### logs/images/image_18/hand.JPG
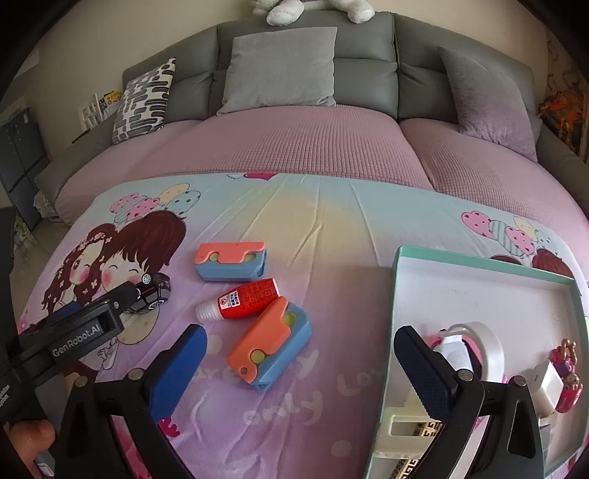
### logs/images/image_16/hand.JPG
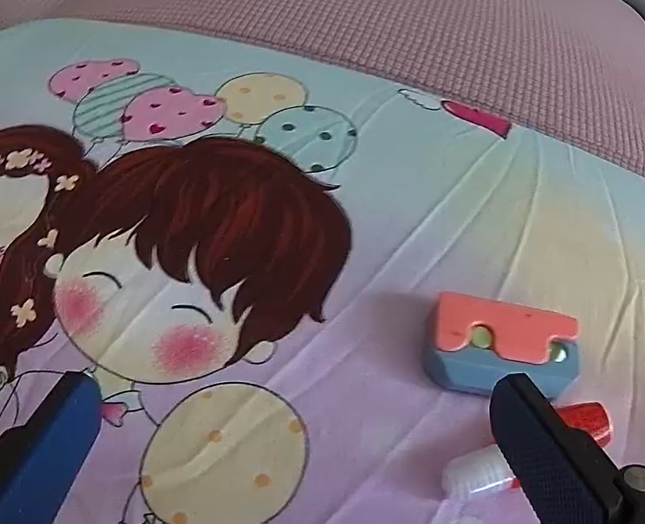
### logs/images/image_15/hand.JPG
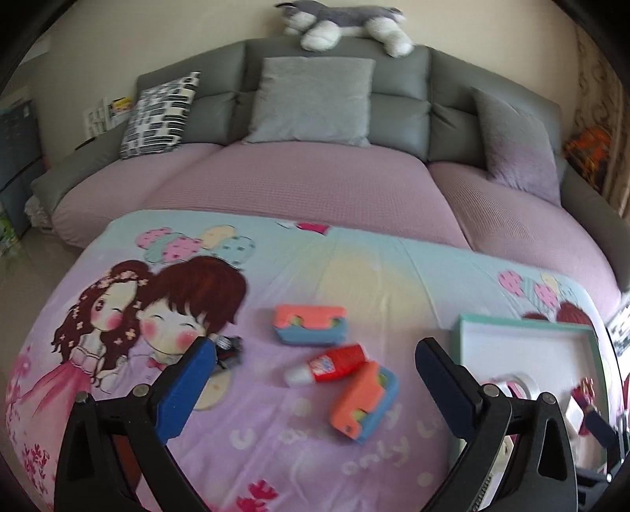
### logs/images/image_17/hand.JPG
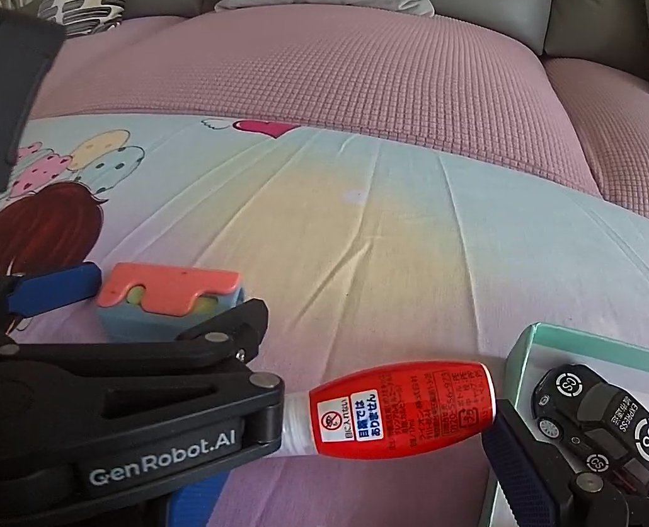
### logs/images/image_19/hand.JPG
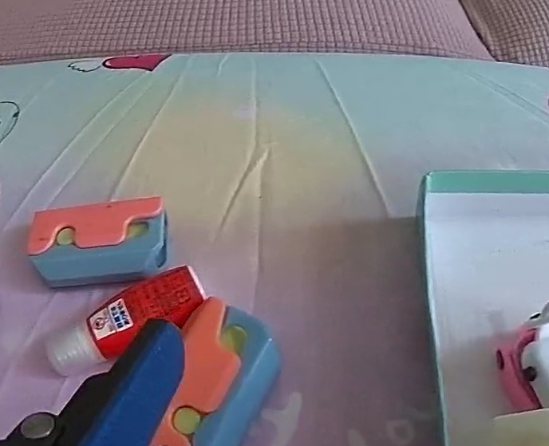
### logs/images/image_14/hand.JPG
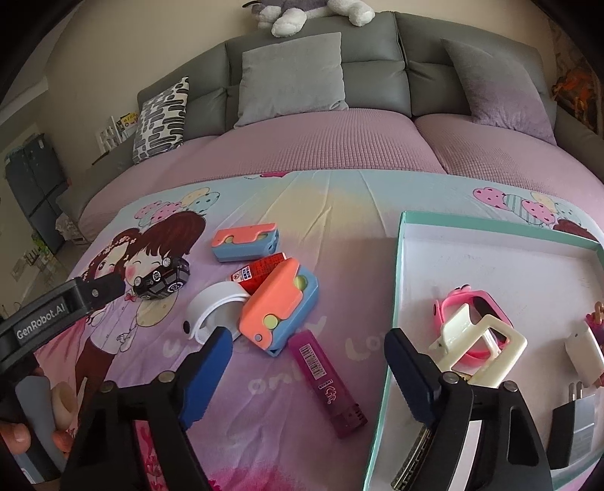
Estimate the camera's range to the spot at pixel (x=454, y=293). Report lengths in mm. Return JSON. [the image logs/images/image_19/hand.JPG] {"estimate_mm": 205}
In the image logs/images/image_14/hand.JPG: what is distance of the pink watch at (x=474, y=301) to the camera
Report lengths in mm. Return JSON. {"estimate_mm": 139}
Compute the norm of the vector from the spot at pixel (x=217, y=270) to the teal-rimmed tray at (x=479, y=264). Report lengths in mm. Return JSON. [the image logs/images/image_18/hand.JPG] {"estimate_mm": 252}
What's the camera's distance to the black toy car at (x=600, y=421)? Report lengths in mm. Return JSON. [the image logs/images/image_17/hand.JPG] {"estimate_mm": 107}
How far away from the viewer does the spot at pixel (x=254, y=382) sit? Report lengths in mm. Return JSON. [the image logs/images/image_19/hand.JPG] {"estimate_mm": 179}
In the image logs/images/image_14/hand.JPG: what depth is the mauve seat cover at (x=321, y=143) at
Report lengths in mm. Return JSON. {"estimate_mm": 432}
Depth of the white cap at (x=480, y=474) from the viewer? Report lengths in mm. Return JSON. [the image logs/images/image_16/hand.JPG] {"estimate_mm": 161}
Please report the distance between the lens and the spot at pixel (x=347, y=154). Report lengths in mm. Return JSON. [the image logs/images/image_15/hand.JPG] {"estimate_mm": 607}
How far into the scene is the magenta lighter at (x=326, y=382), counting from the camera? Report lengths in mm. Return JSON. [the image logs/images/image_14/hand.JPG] {"estimate_mm": 134}
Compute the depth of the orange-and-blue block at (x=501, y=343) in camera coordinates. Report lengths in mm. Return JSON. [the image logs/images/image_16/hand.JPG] {"estimate_mm": 186}
